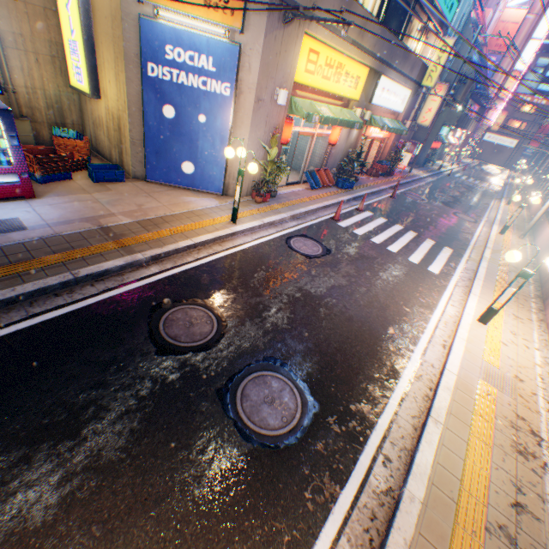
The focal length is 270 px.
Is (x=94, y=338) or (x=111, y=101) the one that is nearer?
(x=94, y=338)

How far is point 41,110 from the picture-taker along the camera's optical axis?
9.66m

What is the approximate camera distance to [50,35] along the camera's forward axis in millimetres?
8906

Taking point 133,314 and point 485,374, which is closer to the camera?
point 133,314

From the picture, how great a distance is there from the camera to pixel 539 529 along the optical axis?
3.52 metres

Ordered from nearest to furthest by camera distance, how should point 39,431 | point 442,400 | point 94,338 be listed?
point 39,431 < point 94,338 < point 442,400

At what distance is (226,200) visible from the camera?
395 inches

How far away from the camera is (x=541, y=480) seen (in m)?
4.05

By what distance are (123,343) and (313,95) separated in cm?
1136

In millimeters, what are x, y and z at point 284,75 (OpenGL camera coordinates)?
(325, 6562, -9031)

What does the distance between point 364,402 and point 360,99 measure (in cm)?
1472

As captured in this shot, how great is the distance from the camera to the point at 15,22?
27.1 feet

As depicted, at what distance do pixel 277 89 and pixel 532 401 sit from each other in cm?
1058

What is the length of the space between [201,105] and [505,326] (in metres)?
10.7

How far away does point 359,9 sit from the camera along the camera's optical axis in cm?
1014

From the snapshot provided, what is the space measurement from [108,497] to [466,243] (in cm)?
1512

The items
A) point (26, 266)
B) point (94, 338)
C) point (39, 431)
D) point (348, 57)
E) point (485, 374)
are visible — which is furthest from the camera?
point (348, 57)

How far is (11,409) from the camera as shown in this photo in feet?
11.4

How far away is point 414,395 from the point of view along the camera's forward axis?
5055 millimetres

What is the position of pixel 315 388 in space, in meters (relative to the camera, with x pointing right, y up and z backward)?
(0.70, -1.95, -4.72)

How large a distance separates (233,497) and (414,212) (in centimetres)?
1574

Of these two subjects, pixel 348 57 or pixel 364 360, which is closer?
pixel 364 360

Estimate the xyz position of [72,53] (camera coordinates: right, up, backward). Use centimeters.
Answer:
(-657, 719, -893)
